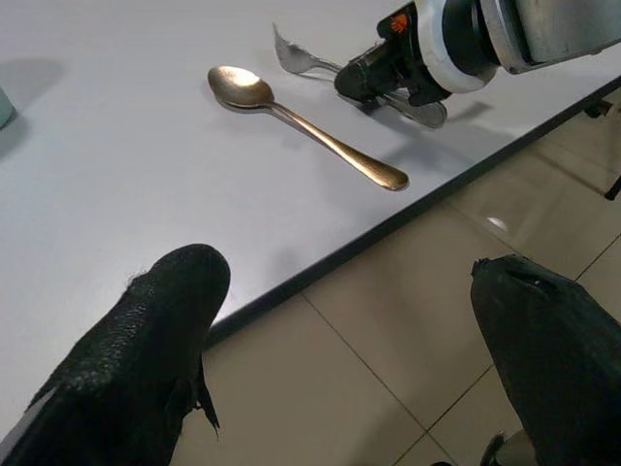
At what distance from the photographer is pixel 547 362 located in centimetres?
7.0

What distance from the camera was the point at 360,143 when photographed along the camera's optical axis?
25.8 centimetres

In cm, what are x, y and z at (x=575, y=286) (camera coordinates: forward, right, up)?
(7.3, 4.9, -1.0)

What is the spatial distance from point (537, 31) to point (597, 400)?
0.163 meters

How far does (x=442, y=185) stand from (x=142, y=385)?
0.212 meters

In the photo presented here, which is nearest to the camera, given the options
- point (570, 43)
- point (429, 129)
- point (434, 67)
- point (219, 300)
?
point (219, 300)

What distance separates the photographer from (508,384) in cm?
8.4

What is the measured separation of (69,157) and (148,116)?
0.057 meters

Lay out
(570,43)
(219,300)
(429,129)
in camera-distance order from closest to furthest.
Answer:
(219,300) < (570,43) < (429,129)

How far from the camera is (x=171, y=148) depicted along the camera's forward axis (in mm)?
251

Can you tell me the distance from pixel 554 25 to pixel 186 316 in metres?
0.180

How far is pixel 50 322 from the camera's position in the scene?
0.174m

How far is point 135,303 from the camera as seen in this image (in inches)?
2.71

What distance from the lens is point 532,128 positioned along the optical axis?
0.894ft

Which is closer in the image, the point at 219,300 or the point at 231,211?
the point at 219,300

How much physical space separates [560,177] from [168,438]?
1.345 m

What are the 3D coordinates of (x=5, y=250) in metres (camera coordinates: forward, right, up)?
(0.200, -0.159, -0.008)

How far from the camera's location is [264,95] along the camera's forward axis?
0.902 feet

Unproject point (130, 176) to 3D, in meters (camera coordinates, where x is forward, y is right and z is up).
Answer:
(0.235, -0.110, 0.035)

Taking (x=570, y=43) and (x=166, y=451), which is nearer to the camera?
(x=166, y=451)

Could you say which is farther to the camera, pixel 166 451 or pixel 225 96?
pixel 225 96

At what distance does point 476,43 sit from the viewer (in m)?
0.190

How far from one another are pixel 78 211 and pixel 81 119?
0.090 meters
